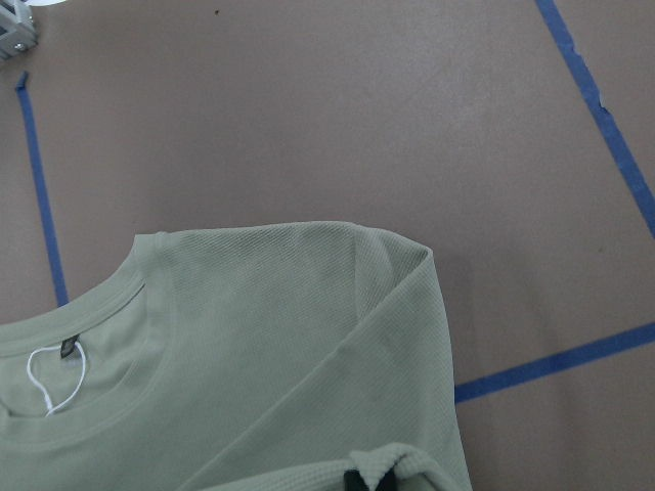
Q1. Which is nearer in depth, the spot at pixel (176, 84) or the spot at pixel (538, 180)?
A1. The spot at pixel (538, 180).

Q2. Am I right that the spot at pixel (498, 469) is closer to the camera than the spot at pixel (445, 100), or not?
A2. Yep.

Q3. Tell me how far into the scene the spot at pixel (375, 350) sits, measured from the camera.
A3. Approximately 0.295 metres.

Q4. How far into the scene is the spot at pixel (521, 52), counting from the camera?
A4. Approximately 0.312 metres.

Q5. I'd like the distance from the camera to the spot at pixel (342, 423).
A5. Approximately 0.294 metres.

